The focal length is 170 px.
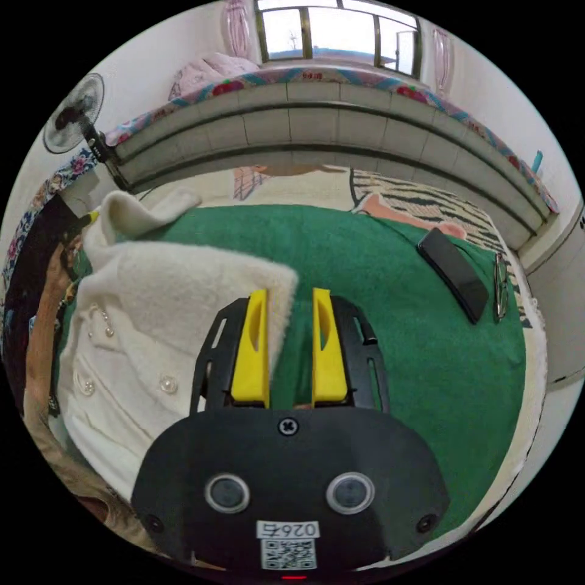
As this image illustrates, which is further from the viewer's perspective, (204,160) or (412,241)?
(204,160)

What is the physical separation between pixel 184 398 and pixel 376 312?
11.74 inches

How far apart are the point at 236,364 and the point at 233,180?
54.4 cm

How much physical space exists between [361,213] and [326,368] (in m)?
0.365

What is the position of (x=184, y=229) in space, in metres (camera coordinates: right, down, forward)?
(-0.245, -0.149, 0.322)

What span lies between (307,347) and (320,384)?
15.9 cm

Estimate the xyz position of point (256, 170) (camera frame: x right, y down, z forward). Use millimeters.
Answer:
(-116, -387, 442)

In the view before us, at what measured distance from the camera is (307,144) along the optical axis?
27.29 inches

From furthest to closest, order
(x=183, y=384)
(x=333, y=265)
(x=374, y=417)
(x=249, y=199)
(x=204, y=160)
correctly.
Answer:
(x=204, y=160)
(x=249, y=199)
(x=333, y=265)
(x=183, y=384)
(x=374, y=417)

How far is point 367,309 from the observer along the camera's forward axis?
0.234 metres

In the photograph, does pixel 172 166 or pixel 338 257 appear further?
pixel 172 166

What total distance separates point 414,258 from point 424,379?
0.663 feet

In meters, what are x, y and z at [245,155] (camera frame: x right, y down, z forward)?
(-0.281, -0.817, 0.774)

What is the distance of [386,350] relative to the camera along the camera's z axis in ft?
0.684

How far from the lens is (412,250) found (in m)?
0.264

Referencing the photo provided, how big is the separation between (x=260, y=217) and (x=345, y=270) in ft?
0.636

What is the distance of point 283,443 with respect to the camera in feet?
0.131

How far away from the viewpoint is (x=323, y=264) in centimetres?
26.2

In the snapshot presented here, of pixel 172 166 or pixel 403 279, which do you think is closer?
pixel 403 279

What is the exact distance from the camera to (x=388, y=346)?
210 millimetres

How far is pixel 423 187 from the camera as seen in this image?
0.388 metres

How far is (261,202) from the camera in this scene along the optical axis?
366 mm

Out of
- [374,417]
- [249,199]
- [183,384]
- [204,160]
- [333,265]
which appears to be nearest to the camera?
[374,417]
